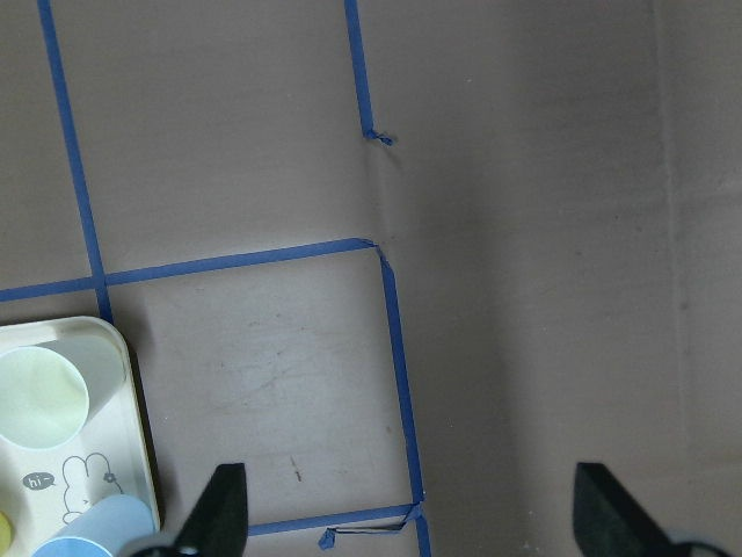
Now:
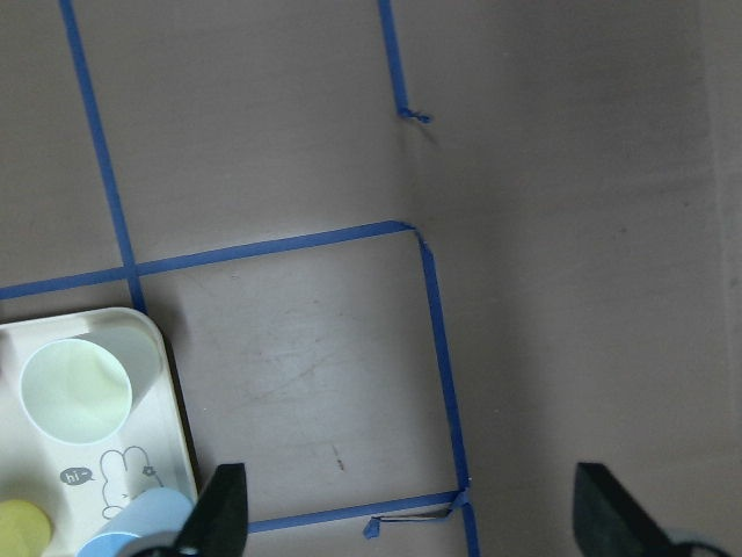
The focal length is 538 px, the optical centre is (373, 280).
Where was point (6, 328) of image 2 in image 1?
out of view
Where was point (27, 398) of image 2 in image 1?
out of view
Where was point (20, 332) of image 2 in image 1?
out of view
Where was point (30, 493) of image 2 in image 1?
out of view
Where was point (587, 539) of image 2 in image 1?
on the gripper
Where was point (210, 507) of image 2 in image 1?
on the gripper
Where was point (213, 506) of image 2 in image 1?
on the gripper
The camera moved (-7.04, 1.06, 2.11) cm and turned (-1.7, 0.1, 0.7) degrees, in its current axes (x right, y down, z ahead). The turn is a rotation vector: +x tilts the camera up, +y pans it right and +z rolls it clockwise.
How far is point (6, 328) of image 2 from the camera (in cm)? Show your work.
Match in image 1: out of view, so can't triangulate
Estimated depth ≈ 43.0 cm
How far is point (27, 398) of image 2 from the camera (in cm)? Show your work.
Match in image 1: out of view, so can't triangulate
Estimated depth ≈ 38.1 cm
